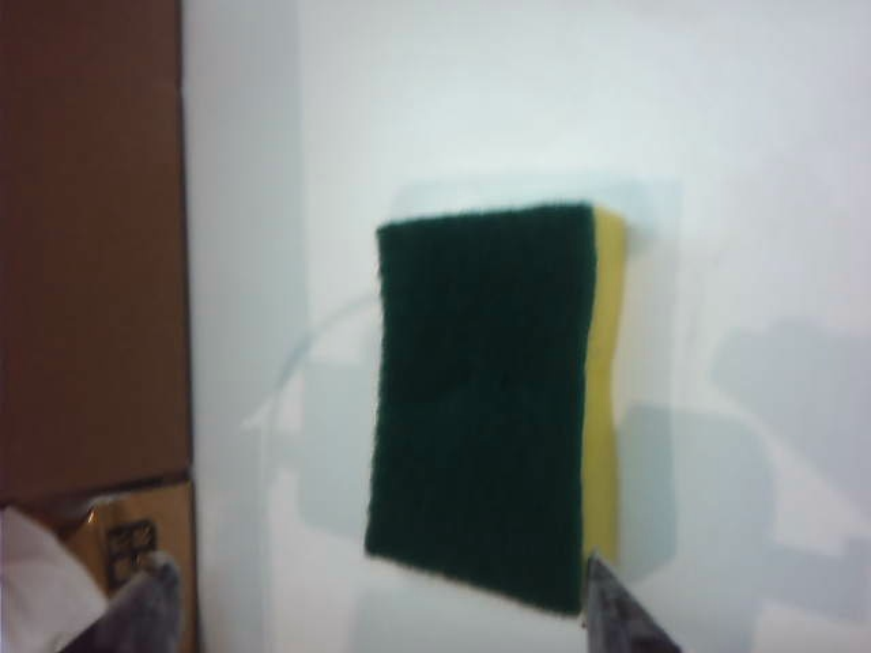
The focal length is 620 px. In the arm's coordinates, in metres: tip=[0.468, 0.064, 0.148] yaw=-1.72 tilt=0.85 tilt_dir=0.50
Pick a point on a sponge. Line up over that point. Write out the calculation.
Sponge: pixel (487, 293)
Where the gripper would land: (588, 492)
Offset right in the picture ≈ -0.027 m
Offset up in the picture ≈ 0.054 m
Picture right, in the arm's axes = (cos(yaw), sin(yaw)) = (cos(-1.72), sin(-1.72)) = (-0.149, -0.989)
Picture up, in the arm's axes = (-sin(yaw), cos(yaw)) = (0.989, -0.149)
Move = offset right · picture right + offset up · picture up = -0.027 · (-0.149, -0.989) + 0.054 · (0.989, -0.149) = (0.057, 0.019) m
Target = tip + move = (0.468, 0.064) + (0.057, 0.019) = (0.525, 0.083) m
Length of the move = √(0.057² + 0.019²) = 0.060 m
Lined up to begin with (within 0.02 m)? 0.060 ≥ 0.02, so no
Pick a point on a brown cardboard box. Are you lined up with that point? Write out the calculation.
Brown cardboard box: pixel (165, 509)
Where the gripper would land: (588, 492)
Offset right in the picture ≈ -0.197 m
Offset up in the picture ≈ -0.032 m
Picture right, in the arm's axes = (cos(yaw), sin(yaw)) = (cos(-1.72), sin(-1.72)) = (-0.149, -0.989)
Picture up, in the arm's axes = (-sin(yaw), cos(yaw)) = (0.989, -0.149)
Move = offset right · picture right + offset up · picture up = -0.197 · (-0.149, -0.989) + (-0.032) · (0.989, -0.149) = (-0.002, 0.200) m
Target = tip + move = (0.468, 0.064) + (-0.002, 0.200) = (0.466, 0.264) m
Length of the move = √((-0.002)² + 0.200²) = 0.200 m
Lined up (within 0.02 m)? 0.200 ≥ 0.02, so no
